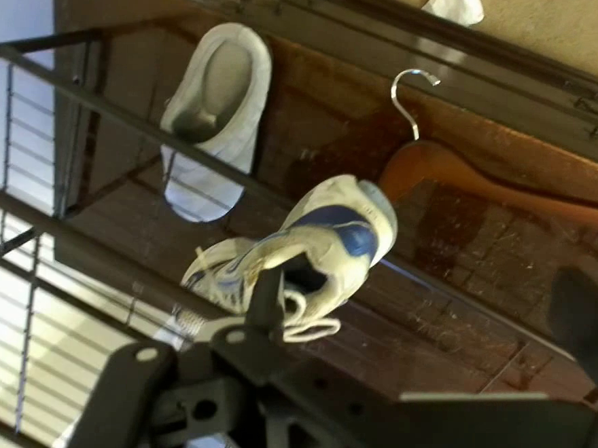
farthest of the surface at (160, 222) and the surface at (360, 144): the surface at (160, 222)
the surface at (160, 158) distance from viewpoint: 0.690 metres
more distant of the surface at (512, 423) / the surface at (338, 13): the surface at (338, 13)
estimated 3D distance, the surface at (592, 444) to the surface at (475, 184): 0.502 metres
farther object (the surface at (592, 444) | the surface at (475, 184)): the surface at (475, 184)
